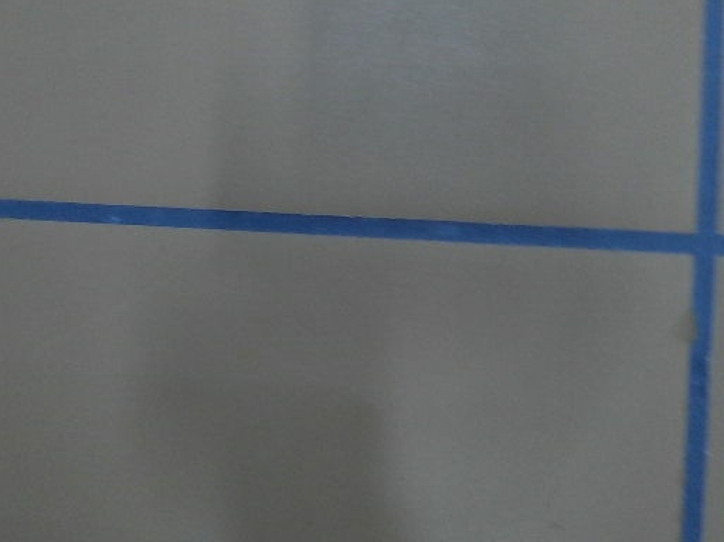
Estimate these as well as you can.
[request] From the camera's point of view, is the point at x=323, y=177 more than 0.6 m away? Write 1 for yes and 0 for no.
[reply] 0
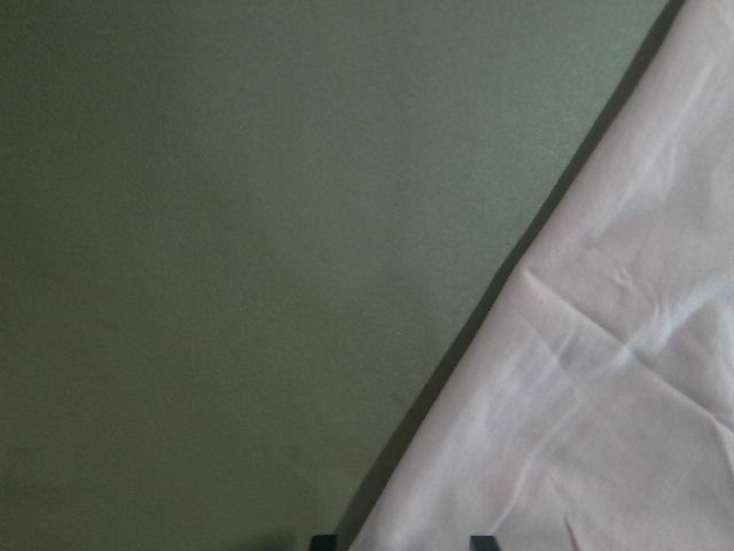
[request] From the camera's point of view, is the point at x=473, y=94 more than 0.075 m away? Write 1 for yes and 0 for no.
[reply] 1
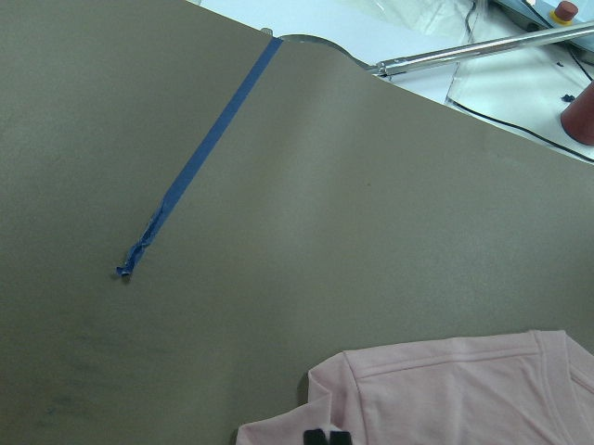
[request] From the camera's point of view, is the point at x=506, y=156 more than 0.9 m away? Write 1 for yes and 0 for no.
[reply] 0
